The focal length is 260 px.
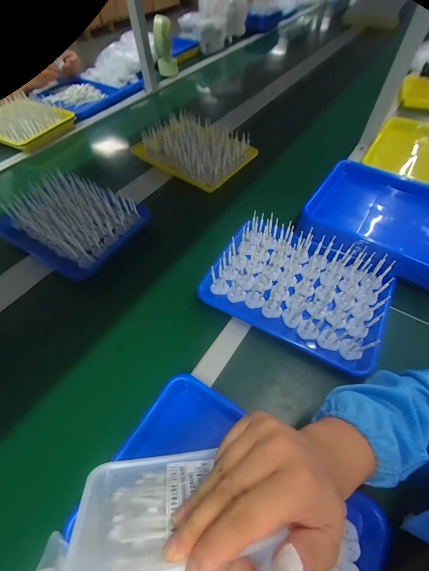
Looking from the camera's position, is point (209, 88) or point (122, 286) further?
point (209, 88)

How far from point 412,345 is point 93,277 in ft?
2.59

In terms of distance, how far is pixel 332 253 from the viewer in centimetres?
55.1

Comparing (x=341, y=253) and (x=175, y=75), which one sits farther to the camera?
(x=175, y=75)

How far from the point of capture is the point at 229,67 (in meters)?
1.46

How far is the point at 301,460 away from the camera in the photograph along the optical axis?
0.610ft

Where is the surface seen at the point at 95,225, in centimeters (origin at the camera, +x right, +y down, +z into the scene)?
(-26.8, -13.5, 58.7)

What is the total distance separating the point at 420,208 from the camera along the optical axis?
0.60 metres

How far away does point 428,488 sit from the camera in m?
0.31

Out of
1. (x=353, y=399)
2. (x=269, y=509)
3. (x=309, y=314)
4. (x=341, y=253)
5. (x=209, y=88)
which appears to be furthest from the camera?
(x=209, y=88)

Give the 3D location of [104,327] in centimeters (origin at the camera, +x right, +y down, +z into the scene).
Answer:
(-32.6, 12.3, 76.8)

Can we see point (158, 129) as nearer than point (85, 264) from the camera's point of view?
No

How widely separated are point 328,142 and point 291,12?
1.39 metres

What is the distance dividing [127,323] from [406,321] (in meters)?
0.70

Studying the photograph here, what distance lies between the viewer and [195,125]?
802 mm

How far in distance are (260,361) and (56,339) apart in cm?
57.4

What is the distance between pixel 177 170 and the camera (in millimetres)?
758

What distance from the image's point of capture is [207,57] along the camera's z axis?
4.556 ft

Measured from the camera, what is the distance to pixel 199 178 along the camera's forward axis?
720 mm

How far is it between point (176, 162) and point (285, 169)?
0.94 metres

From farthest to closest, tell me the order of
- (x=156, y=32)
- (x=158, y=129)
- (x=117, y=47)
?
(x=117, y=47) → (x=156, y=32) → (x=158, y=129)

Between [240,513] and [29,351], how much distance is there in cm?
71.1

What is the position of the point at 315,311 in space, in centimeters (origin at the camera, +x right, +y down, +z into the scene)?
(18.8, 5.0, 48.6)
